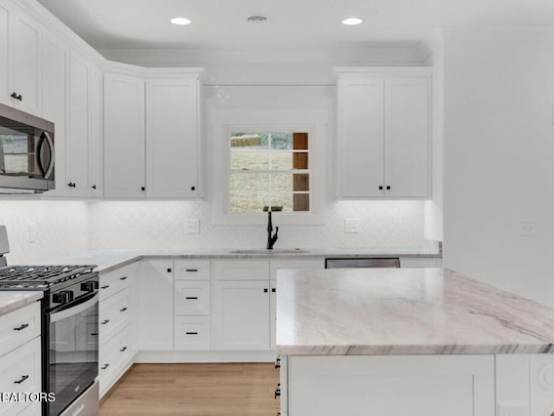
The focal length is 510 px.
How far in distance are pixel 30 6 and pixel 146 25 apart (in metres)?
1.25

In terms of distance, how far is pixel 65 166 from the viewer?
352cm

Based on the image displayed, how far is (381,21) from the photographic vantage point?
4.06 metres

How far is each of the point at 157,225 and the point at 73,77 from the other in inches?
63.9

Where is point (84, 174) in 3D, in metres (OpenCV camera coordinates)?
(-1.45, -0.25, 3.86)

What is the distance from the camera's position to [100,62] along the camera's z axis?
4178 mm

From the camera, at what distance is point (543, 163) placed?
4.23 m

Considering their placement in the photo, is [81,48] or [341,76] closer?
[81,48]

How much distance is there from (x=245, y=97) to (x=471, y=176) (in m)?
2.15

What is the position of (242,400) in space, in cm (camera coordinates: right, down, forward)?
(-23, 130, 345)

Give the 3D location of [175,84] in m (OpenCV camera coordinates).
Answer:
(-0.89, -1.07, 4.47)

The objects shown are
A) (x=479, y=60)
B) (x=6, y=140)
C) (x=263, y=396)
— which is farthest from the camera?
(x=479, y=60)

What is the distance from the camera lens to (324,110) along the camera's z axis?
485cm

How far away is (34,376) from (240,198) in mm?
2826

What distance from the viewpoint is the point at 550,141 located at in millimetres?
4227

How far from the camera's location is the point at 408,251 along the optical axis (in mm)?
4454

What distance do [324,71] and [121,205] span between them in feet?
7.48

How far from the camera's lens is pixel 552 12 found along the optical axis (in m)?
3.85

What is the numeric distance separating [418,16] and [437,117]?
857 millimetres

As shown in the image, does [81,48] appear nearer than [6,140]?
No

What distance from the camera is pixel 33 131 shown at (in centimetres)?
283

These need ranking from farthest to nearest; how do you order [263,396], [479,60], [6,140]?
[479,60] → [263,396] → [6,140]

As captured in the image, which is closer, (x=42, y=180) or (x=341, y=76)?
(x=42, y=180)
